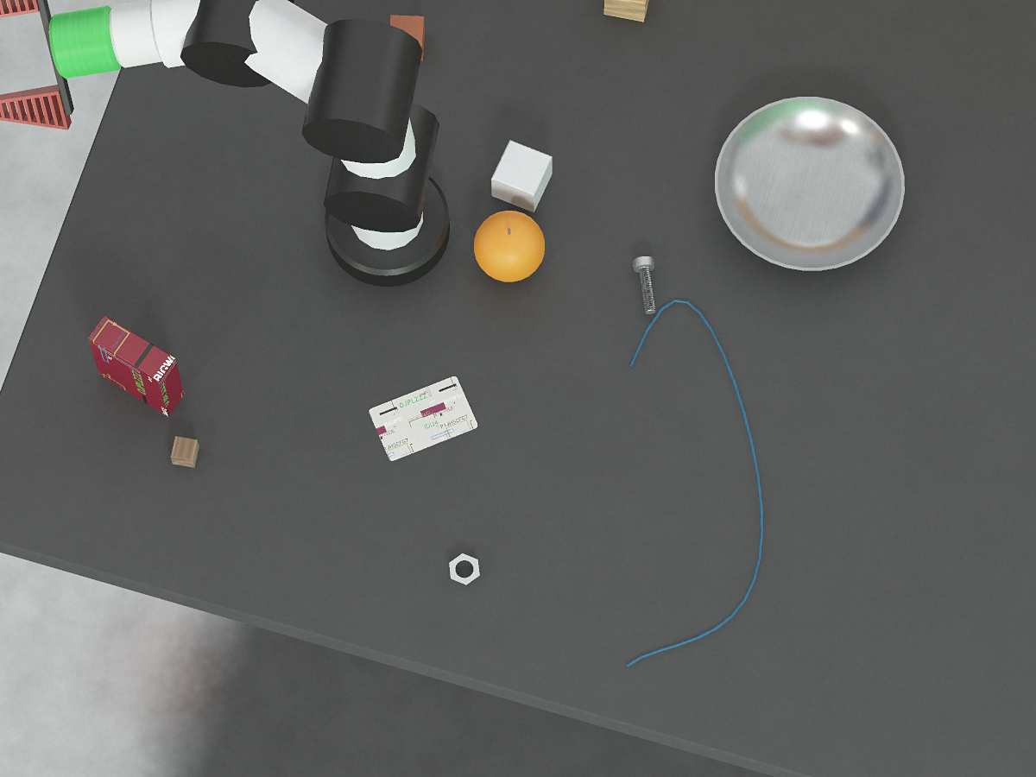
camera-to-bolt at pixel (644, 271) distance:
3.40 m
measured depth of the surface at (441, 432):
3.36 m
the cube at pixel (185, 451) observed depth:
3.33 m
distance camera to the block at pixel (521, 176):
3.40 m
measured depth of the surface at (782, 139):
3.45 m
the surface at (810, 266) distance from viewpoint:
3.39 m
